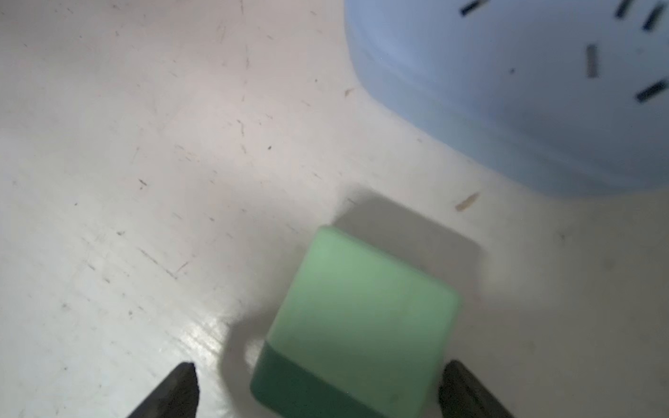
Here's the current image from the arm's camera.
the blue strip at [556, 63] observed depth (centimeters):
7
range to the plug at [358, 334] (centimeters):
8
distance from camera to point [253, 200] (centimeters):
11
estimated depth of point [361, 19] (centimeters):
8
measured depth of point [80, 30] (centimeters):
12
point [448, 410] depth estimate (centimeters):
9
